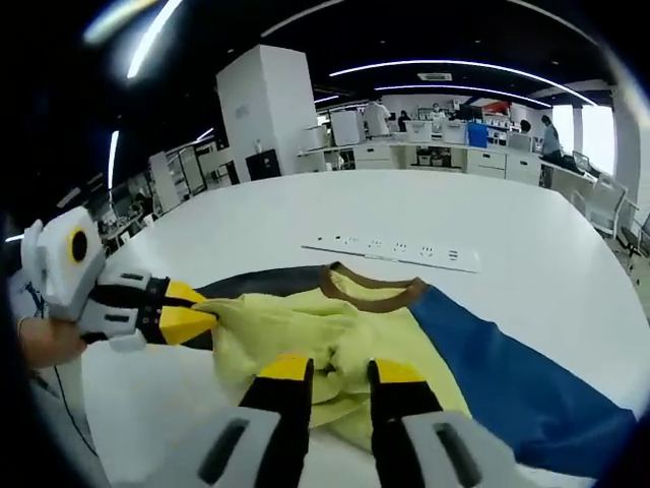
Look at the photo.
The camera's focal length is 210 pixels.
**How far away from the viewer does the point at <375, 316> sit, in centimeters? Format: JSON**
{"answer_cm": 22.5}

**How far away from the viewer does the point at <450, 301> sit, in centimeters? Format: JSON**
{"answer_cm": 22.1}

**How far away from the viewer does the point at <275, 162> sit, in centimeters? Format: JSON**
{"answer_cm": 238.6}

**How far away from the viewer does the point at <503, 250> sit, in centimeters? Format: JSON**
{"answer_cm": 27.8}

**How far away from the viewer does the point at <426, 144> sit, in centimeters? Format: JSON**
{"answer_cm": 166.8}

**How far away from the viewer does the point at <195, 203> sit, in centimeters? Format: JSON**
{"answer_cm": 112.3}

